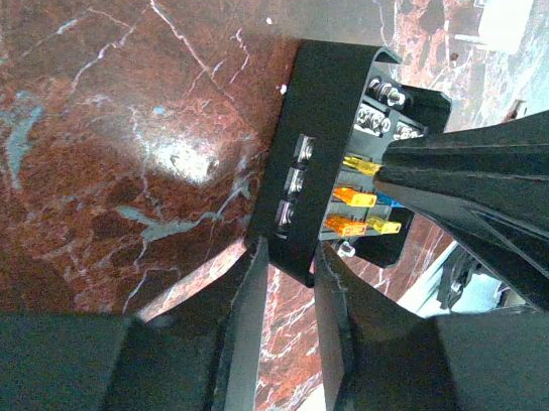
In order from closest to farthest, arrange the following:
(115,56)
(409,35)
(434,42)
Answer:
(115,56) → (409,35) → (434,42)

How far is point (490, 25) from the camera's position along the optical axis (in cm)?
21.7

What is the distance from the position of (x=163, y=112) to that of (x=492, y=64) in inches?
11.59

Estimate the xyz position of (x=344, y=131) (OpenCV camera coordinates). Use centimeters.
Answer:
(2.3, -2.5, 12.9)

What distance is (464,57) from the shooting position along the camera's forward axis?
25.8cm

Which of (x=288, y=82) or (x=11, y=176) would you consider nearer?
(x=11, y=176)

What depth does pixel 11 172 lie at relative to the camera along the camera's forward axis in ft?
0.300

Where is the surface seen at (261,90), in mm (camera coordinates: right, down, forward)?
(-4, -40, 137)

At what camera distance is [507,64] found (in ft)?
1.084

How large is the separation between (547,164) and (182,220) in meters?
0.108

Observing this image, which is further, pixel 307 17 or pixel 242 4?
pixel 307 17

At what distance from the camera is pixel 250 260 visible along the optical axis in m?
0.115

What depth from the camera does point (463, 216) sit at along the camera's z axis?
0.404 ft

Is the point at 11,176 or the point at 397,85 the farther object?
the point at 397,85

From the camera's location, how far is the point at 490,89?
1.051 ft

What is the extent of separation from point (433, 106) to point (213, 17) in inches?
4.64

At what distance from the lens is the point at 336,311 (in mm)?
88

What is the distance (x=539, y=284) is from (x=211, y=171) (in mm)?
113

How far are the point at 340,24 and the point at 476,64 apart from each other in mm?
174

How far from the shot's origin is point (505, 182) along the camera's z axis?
102 mm

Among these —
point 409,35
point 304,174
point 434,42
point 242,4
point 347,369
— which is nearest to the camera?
point 347,369

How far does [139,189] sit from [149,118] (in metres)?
0.021

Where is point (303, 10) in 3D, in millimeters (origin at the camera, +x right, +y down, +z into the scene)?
(10, -70, 138)
